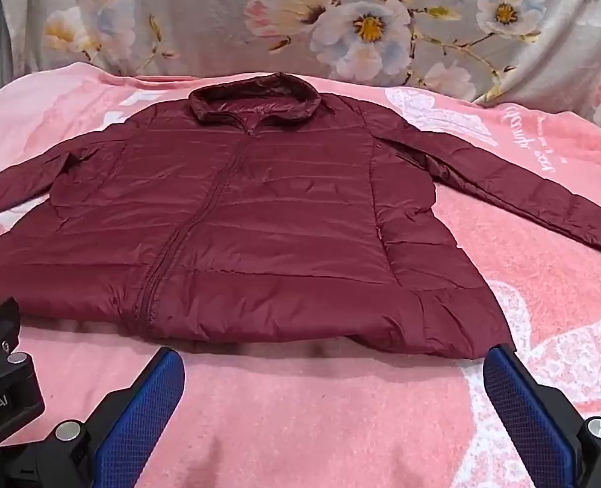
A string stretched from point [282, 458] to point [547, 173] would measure 59.7 centimeters.
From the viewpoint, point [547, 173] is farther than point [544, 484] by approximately 46.6 centimeters.
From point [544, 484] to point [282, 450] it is 16.5 centimeters.
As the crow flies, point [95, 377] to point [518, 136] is 82.5 centimeters.
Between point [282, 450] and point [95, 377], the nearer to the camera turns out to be point [282, 450].
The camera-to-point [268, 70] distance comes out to 77.3 centimeters.
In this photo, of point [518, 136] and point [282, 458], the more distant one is point [518, 136].
